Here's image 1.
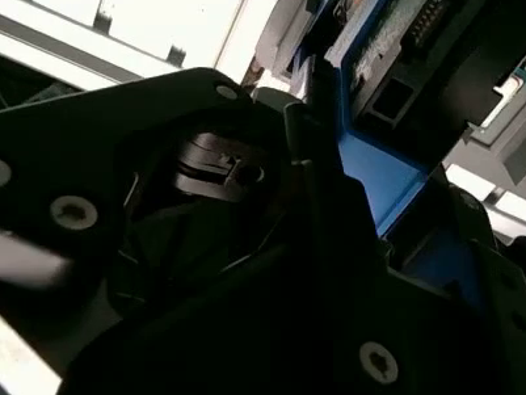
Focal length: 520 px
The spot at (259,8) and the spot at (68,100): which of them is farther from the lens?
spot at (259,8)
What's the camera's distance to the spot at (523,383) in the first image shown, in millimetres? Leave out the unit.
73
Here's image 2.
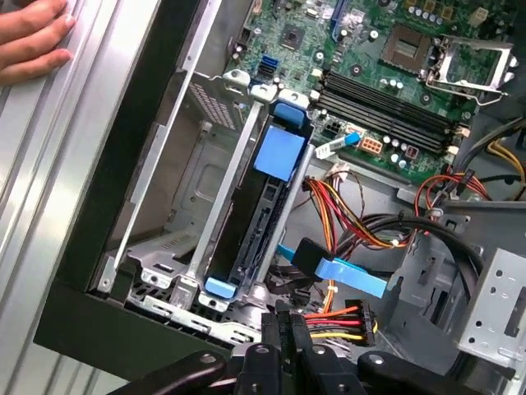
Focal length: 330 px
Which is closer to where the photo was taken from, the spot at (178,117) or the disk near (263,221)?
disk near (263,221)
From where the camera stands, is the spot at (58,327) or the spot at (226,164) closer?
spot at (58,327)
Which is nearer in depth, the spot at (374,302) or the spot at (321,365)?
spot at (321,365)
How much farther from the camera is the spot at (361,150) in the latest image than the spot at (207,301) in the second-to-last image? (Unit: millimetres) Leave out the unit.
250
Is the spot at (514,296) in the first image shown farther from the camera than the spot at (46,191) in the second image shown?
No
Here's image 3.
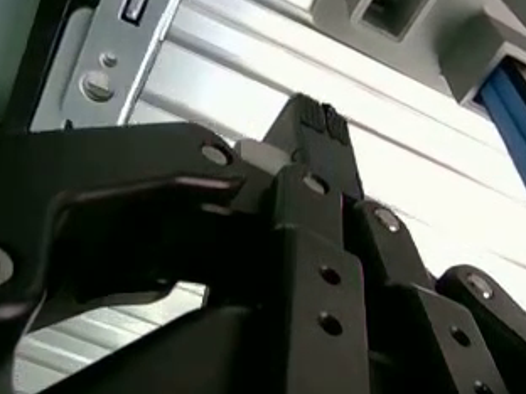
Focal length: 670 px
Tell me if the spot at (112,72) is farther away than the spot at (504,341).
Yes
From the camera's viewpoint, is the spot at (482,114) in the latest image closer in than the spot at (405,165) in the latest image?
Yes
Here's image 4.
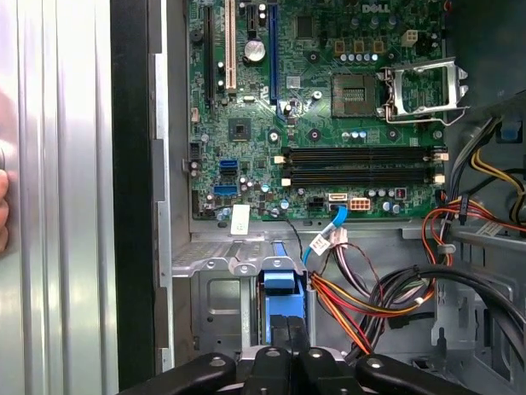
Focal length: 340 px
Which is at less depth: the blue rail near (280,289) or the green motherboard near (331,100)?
blue rail
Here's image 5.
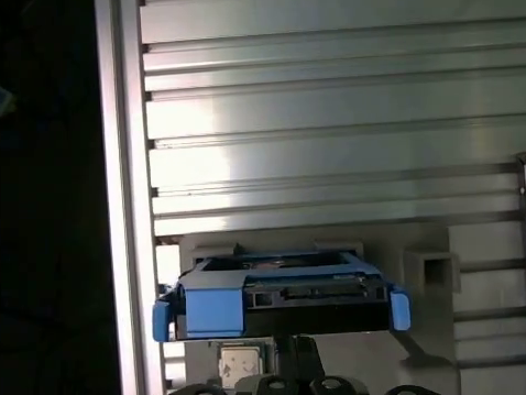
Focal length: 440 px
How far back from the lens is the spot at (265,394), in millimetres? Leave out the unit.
106
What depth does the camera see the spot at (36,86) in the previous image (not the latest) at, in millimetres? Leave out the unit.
341
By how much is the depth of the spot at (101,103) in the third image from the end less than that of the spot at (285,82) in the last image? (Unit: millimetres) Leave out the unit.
166
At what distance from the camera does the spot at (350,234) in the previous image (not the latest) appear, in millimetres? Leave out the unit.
332
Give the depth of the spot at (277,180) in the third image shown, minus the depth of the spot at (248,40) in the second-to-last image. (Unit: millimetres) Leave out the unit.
-202
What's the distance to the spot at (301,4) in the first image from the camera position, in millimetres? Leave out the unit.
237
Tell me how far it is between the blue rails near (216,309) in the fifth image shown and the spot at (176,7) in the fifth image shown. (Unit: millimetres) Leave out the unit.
263
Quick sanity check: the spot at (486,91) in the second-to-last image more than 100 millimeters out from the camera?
Yes
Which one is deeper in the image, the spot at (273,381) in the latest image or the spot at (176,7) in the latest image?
spot at (176,7) in the latest image
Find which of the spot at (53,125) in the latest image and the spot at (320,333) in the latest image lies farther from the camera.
spot at (53,125) in the latest image
